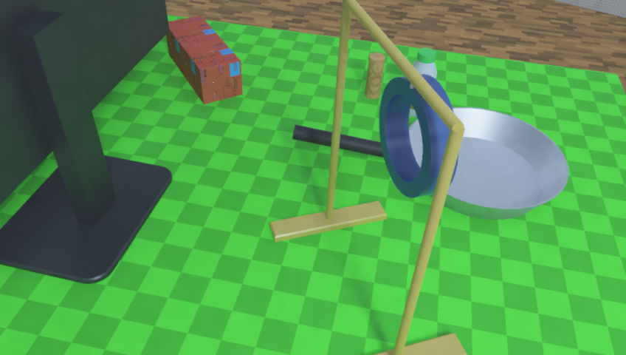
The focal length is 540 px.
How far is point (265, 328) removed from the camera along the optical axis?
2.011ft

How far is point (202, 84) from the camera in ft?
3.02

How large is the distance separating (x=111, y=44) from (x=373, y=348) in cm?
51.1

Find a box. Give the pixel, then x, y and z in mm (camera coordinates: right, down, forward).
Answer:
[204, 59], at (-186, -203, 926)

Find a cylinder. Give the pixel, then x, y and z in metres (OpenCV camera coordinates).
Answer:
(374, 75), at (0.109, -0.179, 0.948)

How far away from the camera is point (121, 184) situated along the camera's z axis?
0.77 metres

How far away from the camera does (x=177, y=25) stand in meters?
1.02

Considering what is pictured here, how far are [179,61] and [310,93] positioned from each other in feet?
0.83

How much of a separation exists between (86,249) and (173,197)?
139mm

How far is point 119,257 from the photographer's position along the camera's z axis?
0.67 m

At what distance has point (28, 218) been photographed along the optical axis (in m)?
0.71

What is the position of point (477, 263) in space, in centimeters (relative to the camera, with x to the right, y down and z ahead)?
(21.4, 11.2, 69.8)

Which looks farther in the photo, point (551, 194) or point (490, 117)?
point (490, 117)

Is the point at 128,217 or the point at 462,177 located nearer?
the point at 128,217

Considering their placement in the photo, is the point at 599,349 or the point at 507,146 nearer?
the point at 599,349

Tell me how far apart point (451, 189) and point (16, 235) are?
0.60 m

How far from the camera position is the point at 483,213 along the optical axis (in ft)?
2.42

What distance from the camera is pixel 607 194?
0.81m

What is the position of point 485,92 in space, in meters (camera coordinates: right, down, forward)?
(0.325, -0.159, 1.013)

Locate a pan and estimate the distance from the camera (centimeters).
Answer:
[486,163], 84.8 centimeters
